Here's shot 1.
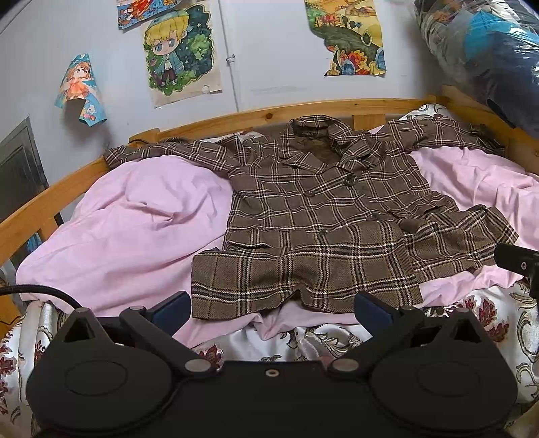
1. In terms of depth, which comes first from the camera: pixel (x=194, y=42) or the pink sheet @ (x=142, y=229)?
The pink sheet @ (x=142, y=229).
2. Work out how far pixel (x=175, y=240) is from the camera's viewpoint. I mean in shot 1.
Approx. 41.6 cm.
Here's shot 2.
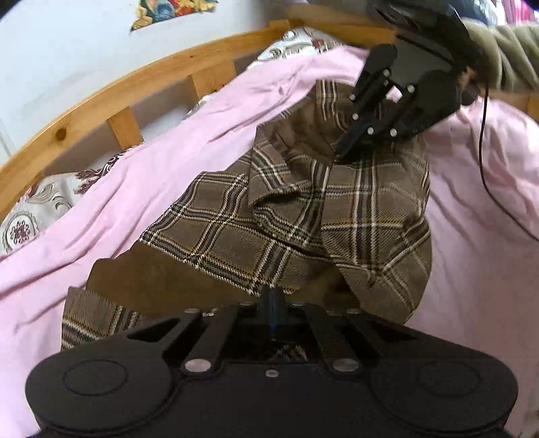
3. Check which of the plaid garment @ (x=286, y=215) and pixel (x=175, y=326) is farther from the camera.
The plaid garment @ (x=286, y=215).
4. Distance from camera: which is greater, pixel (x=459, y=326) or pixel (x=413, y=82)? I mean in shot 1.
Pixel (x=413, y=82).
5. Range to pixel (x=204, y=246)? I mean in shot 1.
Approx. 43.7 cm.
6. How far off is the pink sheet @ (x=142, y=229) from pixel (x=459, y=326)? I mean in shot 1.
Approx. 43.8 cm.
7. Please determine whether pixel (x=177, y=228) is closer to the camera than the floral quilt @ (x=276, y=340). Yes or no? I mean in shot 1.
No.
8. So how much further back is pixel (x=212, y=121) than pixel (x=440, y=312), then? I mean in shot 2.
Approx. 22.0 cm.
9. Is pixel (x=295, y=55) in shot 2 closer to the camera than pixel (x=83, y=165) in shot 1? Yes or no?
Yes.
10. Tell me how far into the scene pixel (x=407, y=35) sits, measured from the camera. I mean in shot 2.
Approx. 18.1 cm.
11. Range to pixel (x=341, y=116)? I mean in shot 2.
Approx. 32.2 cm.
